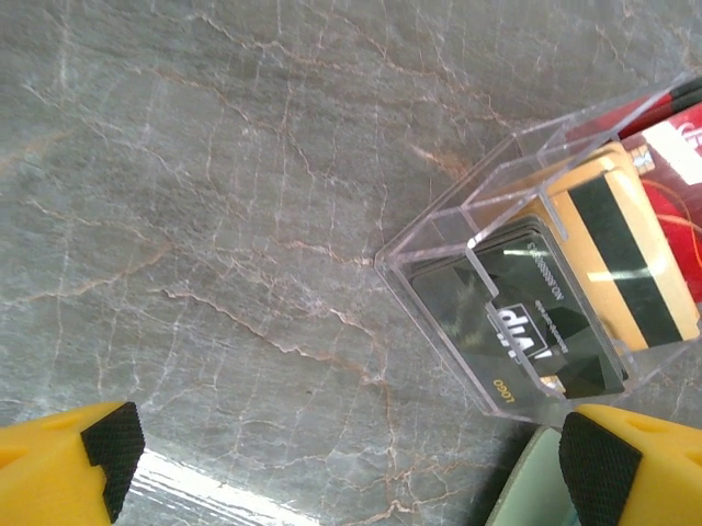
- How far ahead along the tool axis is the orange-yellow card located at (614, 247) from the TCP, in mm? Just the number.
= 84
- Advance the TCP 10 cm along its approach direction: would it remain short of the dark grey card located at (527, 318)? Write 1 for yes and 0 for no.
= 0
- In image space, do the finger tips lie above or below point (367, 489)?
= above
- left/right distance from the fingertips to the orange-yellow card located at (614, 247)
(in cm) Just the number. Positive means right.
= +10
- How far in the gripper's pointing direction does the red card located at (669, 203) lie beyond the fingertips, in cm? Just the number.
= 10
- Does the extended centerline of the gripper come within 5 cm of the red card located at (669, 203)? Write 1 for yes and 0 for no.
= 0
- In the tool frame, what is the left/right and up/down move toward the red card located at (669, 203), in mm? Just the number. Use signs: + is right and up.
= (+125, +20)
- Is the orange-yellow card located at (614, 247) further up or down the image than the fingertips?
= up
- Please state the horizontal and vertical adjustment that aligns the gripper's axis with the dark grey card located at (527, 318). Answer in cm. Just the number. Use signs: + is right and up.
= (+7, -2)
